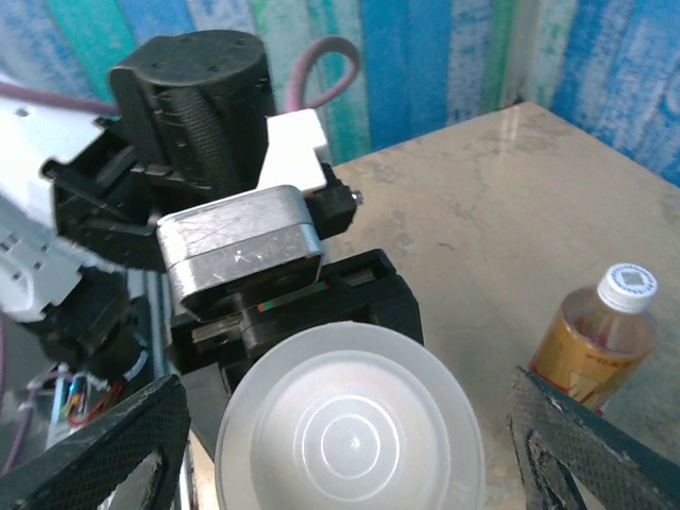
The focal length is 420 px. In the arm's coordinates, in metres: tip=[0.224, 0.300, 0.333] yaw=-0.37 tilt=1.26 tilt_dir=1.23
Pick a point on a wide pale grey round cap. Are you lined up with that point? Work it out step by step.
Wide pale grey round cap: pixel (349, 425)
Where the gripper would land if lowered vertically: (347, 399)
Error right in the image ≈ 0.000 m
Error up in the image ≈ -0.004 m
Image right, in the arm's axes = (cos(yaw), sin(yaw)) = (cos(-0.37), sin(-0.37)) = (0.932, -0.362)
Image up, in the arm's axes = (-sin(yaw), cos(yaw)) = (0.362, 0.932)
Move = error right · image right + error up · image up = 0.000 · (0.932, -0.362) + (-0.004) · (0.362, 0.932) = (-0.001, -0.004) m
Target = tip + move = (0.224, 0.300) + (-0.001, -0.004) = (0.223, 0.296) m
Length of the move = √((-0.001)² + (-0.004)²) = 0.004 m
Lined up (within 0.02 m)? 0.004 < 0.02, so yes
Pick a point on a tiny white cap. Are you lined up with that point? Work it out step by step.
Tiny white cap: pixel (627, 282)
Where the gripper would land if lowered vertically: (347, 399)
Error right in the image ≈ 0.171 m
Error up in the image ≈ 0.135 m
Image right, in the arm's axes = (cos(yaw), sin(yaw)) = (cos(-0.37), sin(-0.37)) = (0.932, -0.362)
Image up, in the arm's axes = (-sin(yaw), cos(yaw)) = (0.362, 0.932)
Move = error right · image right + error up · image up = 0.171 · (0.932, -0.362) + 0.135 · (0.362, 0.932) = (0.208, 0.064) m
Target = tip + move = (0.224, 0.300) + (0.208, 0.064) = (0.432, 0.364) m
Length of the move = √(0.208² + 0.064²) = 0.218 m
Lined up (within 0.02 m)? 0.218 ≥ 0.02, so no
